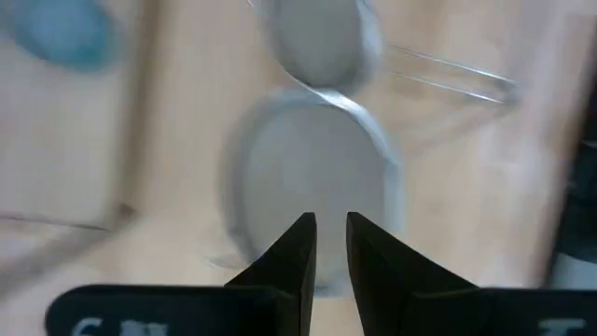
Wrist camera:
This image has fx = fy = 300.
Operator: How far must the fingertips go to be at the large strainer at (312, 182)?
Robot: The fingertips are 19.6 cm from the large strainer at (312, 182).
